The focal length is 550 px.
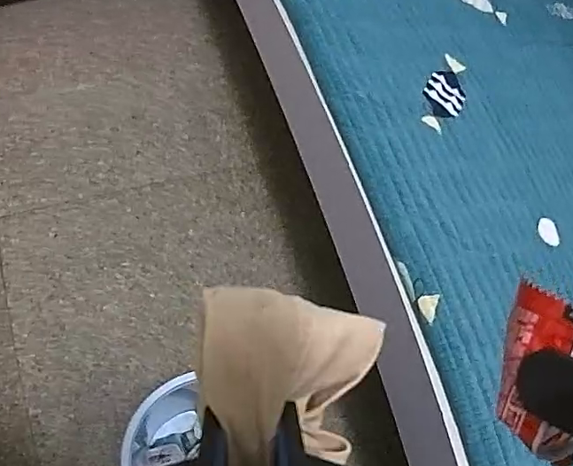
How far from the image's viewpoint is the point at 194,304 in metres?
0.990

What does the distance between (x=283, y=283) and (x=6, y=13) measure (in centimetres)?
96.9

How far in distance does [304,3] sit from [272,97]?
44.8cm

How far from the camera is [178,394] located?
711 millimetres

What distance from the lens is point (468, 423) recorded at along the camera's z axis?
57.5cm

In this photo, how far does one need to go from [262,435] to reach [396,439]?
95.1 centimetres

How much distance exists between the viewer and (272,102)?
1.225 metres

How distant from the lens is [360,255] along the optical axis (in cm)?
72.7

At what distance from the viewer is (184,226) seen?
3.450ft

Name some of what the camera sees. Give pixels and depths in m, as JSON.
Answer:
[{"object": "beige sock-like rag", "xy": [285, 368], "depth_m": 0.113}, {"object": "speckled floor", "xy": [81, 155], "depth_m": 1.063}]

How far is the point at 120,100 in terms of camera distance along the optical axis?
3.733ft

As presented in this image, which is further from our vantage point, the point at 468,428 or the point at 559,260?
the point at 559,260

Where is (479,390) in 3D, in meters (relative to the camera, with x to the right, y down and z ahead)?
(0.225, 0.176, 0.583)

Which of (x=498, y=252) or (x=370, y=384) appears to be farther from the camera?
(x=370, y=384)

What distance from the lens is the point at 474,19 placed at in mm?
878

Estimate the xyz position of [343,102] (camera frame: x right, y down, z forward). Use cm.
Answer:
(7.8, -17.7, 72.4)

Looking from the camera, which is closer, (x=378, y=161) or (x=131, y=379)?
(x=378, y=161)

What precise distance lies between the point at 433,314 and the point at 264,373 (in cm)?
53.9
